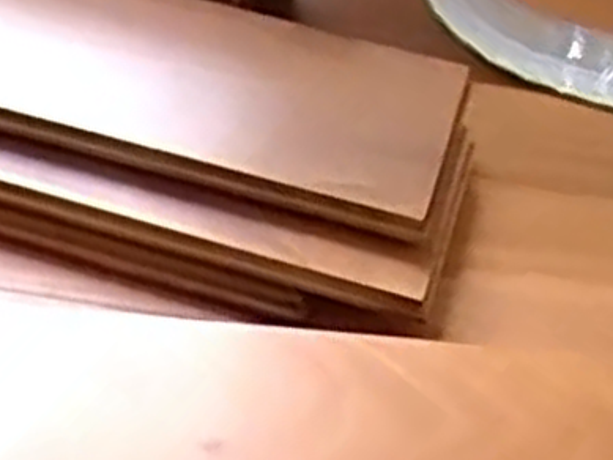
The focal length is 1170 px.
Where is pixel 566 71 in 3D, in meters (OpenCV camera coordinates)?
(0.162, -0.099, 0.722)

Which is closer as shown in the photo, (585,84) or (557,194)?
(557,194)

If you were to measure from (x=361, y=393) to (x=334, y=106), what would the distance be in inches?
6.97

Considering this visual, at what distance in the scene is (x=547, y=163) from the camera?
27.09 inches

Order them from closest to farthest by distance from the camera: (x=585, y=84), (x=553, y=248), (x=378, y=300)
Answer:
(x=378, y=300)
(x=553, y=248)
(x=585, y=84)

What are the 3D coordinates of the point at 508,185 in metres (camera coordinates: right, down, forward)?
(0.113, -0.025, 0.655)

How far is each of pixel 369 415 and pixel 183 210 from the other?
145mm

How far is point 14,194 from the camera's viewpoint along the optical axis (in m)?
0.600

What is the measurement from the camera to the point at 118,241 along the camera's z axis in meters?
0.592

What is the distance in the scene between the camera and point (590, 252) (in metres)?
0.624

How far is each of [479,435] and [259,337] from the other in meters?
0.108

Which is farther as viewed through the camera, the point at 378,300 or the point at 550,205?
the point at 550,205

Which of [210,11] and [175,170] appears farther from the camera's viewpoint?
[210,11]

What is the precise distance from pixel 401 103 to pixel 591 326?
0.497 feet

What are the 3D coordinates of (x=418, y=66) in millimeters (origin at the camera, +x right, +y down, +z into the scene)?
(61, -89, 632)

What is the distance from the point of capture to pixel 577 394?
1.758 feet

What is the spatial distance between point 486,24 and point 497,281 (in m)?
0.199

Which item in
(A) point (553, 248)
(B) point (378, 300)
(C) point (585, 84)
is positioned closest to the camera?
(B) point (378, 300)

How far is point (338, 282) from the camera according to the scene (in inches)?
22.27

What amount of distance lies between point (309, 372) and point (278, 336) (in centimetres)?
2.4

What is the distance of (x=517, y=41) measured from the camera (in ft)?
2.393

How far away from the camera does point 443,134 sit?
601 mm

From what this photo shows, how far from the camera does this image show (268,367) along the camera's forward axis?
530 millimetres
